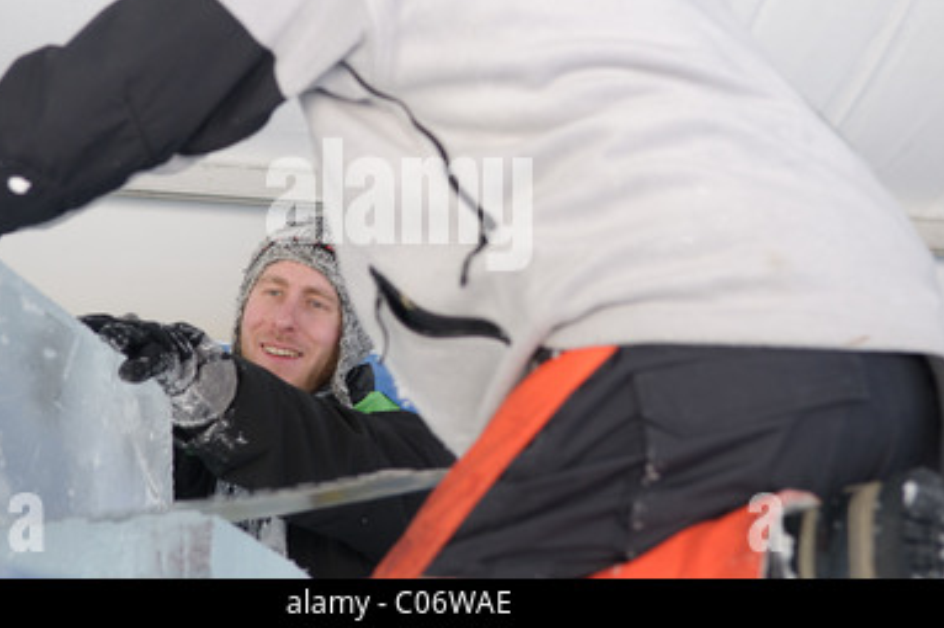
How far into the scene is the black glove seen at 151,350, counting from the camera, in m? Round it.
Around 2.9 m
